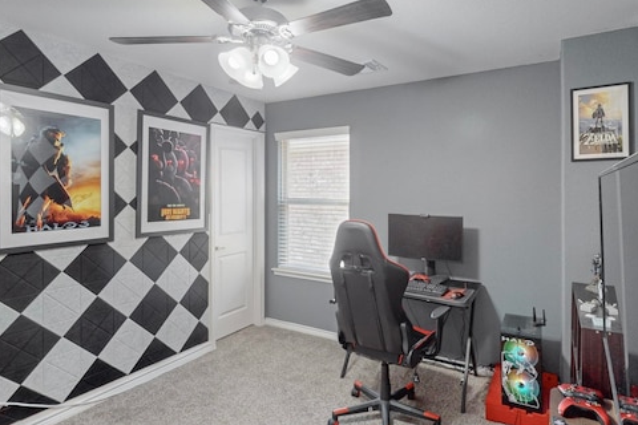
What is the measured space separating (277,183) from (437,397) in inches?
95.2

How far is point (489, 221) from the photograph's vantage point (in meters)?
3.04

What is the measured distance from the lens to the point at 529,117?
112 inches

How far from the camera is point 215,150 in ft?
11.9

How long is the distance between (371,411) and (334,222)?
1734 millimetres

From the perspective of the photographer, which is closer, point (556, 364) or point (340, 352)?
point (556, 364)

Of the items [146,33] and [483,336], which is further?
[483,336]

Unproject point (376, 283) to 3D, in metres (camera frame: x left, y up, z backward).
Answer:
(-0.32, -0.39, -2.22)

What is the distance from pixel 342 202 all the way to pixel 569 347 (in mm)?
2082

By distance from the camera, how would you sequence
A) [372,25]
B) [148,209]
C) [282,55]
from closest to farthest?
[282,55] → [372,25] → [148,209]

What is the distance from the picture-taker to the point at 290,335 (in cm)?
395

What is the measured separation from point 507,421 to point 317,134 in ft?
8.92

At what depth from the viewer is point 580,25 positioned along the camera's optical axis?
2.15m

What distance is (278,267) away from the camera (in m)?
4.15

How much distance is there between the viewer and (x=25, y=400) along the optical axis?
241 centimetres

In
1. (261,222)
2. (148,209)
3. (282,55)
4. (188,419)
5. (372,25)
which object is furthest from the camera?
(261,222)

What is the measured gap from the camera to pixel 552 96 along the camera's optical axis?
275 cm

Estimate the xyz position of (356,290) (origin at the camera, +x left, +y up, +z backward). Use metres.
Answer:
(-0.22, -0.44, -2.30)

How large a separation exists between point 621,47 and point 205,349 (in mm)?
3730

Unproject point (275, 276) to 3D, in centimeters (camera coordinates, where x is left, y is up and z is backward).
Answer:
(45, -67, -418)

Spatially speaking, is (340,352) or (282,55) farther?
(340,352)

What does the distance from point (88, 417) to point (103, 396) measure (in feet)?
0.70

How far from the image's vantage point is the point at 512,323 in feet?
8.82
